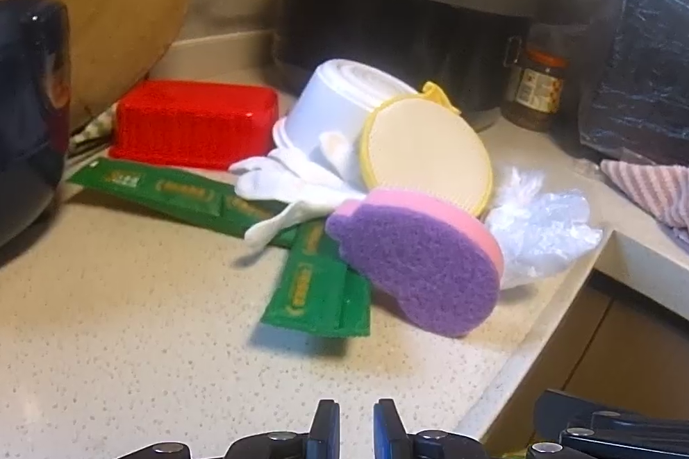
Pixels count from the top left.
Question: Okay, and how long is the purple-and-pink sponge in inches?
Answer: 4.0

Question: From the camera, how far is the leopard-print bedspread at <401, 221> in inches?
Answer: leopard-print bedspread not visible

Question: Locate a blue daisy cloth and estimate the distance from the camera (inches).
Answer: not in the image

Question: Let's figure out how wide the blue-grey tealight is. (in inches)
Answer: not in this picture

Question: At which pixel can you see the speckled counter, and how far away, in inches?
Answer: <108, 369>, 10.3 inches

